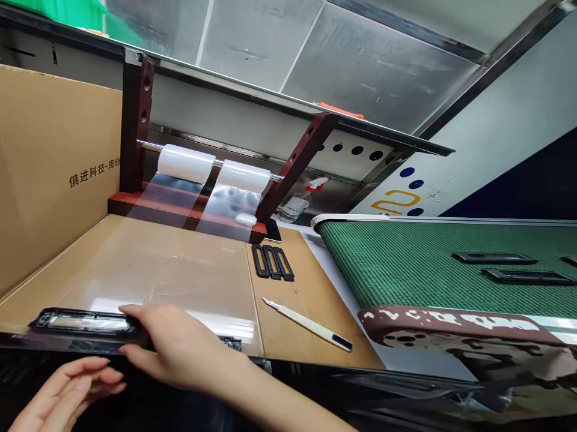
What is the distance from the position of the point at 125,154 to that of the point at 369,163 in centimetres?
72.1

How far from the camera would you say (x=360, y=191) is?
0.766m

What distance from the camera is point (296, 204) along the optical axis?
2.327 feet

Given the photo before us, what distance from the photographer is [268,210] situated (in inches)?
19.93

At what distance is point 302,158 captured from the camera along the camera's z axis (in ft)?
1.389

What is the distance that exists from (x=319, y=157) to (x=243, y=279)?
21.36 inches

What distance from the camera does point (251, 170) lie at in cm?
41.5

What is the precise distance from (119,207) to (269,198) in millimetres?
378

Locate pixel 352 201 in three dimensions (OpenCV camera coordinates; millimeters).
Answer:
(218, -71, 796)

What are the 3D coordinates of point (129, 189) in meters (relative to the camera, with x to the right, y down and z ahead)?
(-0.384, -0.089, 0.367)

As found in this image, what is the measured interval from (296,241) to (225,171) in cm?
36.7

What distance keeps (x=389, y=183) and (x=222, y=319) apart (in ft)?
2.580

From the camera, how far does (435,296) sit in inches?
15.73

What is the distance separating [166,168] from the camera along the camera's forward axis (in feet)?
1.130

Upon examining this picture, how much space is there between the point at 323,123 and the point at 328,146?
0.275m

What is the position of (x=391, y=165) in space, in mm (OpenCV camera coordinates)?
(301, -208, 717)

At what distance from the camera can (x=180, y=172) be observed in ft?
1.194

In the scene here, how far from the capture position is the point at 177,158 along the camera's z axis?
34.0 centimetres
